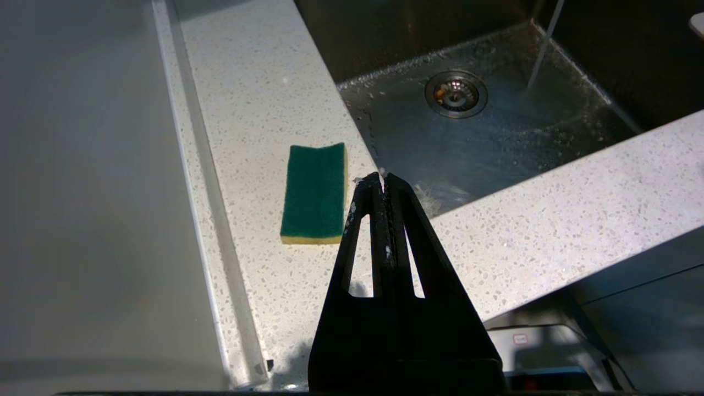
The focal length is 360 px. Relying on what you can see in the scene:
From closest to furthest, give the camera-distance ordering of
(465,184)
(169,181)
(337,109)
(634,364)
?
(169,181), (337,109), (465,184), (634,364)

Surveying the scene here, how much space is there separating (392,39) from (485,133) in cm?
24.1

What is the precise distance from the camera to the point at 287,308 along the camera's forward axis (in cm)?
29.6

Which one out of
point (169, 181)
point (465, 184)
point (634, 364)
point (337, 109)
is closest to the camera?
point (169, 181)

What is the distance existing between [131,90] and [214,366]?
0.218 meters

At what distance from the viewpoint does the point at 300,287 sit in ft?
0.995

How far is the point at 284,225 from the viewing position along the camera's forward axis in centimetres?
31.2

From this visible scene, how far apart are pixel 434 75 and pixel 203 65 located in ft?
1.499

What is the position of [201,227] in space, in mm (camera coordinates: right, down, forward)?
(-121, 21, 286)

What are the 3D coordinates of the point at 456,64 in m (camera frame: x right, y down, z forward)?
(0.212, -0.277, 0.722)

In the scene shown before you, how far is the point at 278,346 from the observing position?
0.283 m

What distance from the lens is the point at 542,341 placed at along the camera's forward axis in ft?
3.186

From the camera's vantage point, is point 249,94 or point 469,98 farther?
point 469,98

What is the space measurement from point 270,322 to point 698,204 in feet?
1.312

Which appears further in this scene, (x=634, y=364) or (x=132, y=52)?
(x=634, y=364)

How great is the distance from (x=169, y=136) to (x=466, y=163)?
475mm

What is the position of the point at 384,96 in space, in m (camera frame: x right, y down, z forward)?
(0.064, -0.207, 0.705)

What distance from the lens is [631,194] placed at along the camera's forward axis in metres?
0.332

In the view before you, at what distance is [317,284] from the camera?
0.305m

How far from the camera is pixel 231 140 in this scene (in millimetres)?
374

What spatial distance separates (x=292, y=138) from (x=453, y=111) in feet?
1.340

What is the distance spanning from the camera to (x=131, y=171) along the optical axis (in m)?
0.227

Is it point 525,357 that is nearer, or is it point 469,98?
point 469,98
